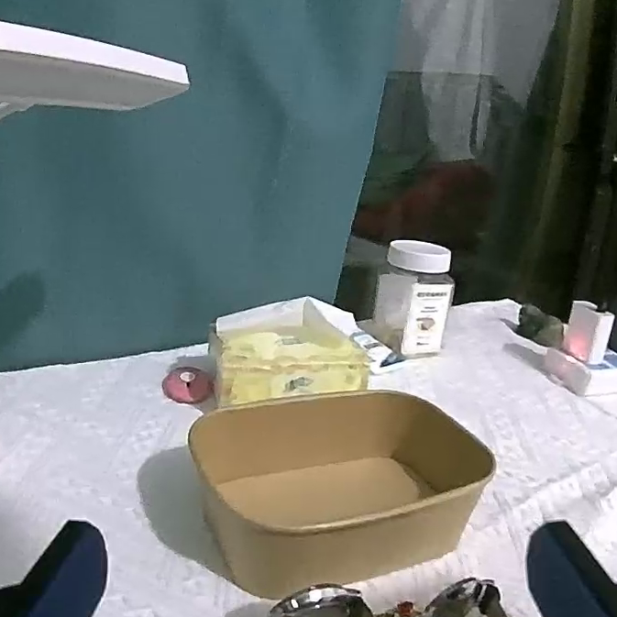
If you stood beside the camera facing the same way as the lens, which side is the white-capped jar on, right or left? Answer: Right
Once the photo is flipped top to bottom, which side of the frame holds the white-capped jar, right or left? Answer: Right
